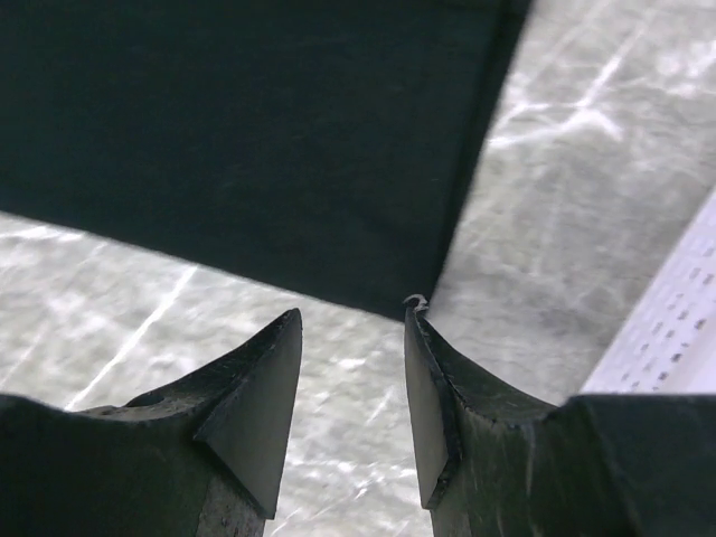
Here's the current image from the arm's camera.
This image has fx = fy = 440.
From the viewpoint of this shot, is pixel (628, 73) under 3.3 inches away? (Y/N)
N
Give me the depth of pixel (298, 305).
~8.9 inches
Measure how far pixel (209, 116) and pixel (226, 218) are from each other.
~1.9 inches
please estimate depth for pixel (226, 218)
~8.5 inches
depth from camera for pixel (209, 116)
~8.0 inches
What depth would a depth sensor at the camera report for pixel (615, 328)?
~8.2 inches
